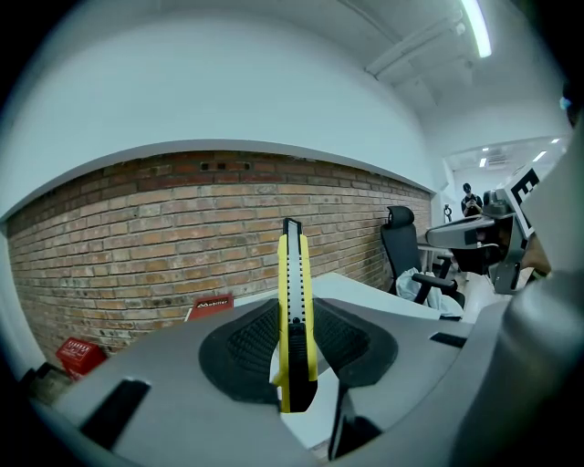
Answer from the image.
Find the depth of the yellow utility knife located at (294, 302).
About 10.5 centimetres.

Tell me whether the point at (188, 239) is closer to the camera than the point at (293, 275). True or false?
False.

Tell me if the point at (362, 301) is farther away than the point at (386, 267). True or false?
False.

